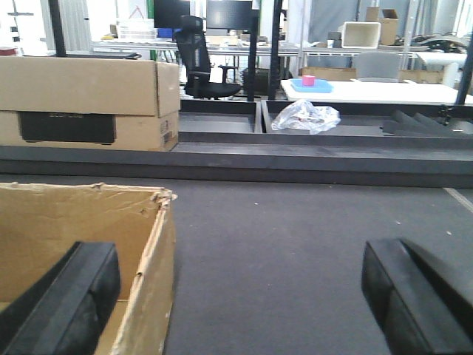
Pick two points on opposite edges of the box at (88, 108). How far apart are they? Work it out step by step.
Actual size ≈ 22.9 cm
Edges: (87, 147), (91, 58)
Size in pixels = √((91 - 87)² + (147 - 58)²) = 89 px
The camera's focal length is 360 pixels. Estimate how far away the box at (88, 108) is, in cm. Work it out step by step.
Depth = focal length · actual size / size in pixels = 360 · 22.9 / 89 = 92.6 cm
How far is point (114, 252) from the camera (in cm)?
10.4
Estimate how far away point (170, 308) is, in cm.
53.1
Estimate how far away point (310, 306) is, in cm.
55.8
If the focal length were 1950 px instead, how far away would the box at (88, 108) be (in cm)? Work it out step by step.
Depth = focal length · actual size / size in pixels = 1950 · 22.9 / 89 = 501.7 cm
